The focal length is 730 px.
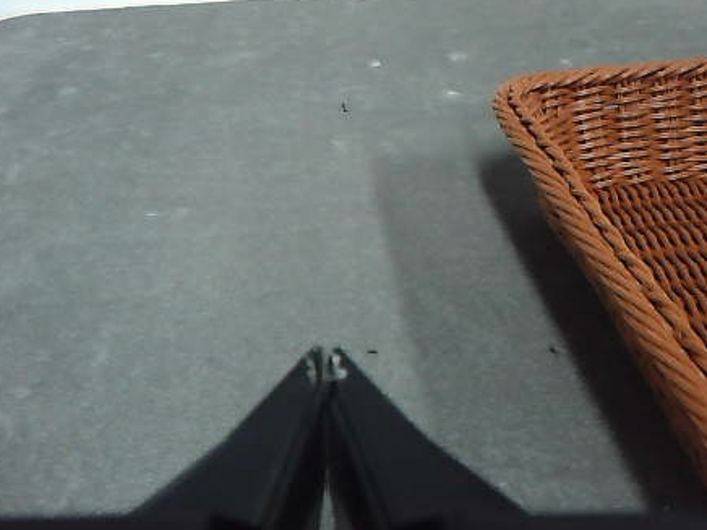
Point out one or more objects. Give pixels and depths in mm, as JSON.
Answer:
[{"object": "basket", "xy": [702, 208], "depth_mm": 367}]

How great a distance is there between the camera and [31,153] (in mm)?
460

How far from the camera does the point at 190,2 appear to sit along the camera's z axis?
716mm

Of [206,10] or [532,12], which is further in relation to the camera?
[206,10]

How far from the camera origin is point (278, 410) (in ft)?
0.347

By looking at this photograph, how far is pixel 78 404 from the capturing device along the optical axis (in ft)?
0.937

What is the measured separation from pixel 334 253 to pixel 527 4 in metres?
0.420

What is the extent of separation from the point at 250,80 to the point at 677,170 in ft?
1.003

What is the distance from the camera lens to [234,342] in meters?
0.312

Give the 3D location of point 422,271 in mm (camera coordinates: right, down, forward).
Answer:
(32, 3, 349)

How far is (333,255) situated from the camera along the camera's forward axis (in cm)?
36.1

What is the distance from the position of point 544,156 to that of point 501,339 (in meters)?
0.078

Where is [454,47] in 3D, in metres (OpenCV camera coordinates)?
(0.081, -0.174, 0.586)

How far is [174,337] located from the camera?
0.315 metres

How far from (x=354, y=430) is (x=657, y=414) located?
0.685 feet

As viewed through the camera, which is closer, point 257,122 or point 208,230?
point 208,230

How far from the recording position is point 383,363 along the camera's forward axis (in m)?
0.300

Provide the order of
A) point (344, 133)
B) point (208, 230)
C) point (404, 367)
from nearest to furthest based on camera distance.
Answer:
point (404, 367)
point (208, 230)
point (344, 133)
